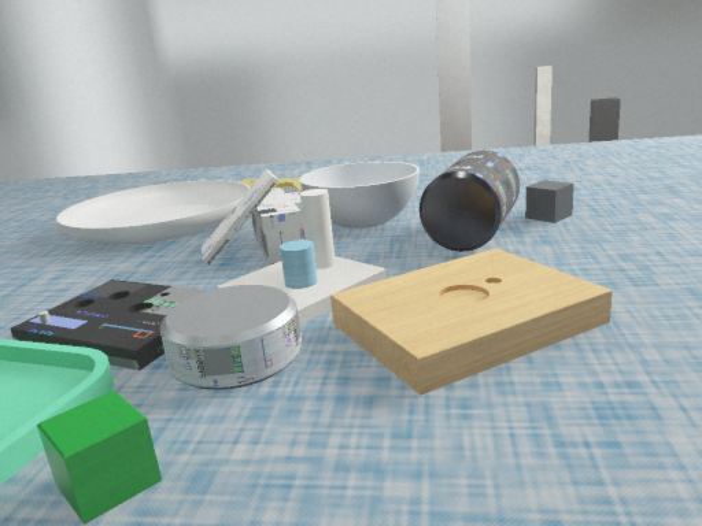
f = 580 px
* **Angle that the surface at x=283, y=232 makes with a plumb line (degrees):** 0
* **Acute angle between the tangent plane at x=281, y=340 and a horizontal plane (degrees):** 90
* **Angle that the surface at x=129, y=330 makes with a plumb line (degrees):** 90
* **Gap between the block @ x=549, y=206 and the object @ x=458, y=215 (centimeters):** 1.1
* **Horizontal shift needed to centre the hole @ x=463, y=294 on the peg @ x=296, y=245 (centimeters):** 13.7
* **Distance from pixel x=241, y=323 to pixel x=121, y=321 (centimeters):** 12.1
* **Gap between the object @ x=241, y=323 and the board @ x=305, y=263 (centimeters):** 0.6
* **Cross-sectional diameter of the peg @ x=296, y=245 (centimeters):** 2.6
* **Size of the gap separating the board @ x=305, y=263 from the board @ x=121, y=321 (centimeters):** 0.6
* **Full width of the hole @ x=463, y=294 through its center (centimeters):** 3.3
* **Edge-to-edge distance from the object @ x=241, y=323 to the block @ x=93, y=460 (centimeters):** 5.4
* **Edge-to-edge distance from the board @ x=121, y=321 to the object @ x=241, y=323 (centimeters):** 1.0
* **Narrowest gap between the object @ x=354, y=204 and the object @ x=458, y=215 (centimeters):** 3.1
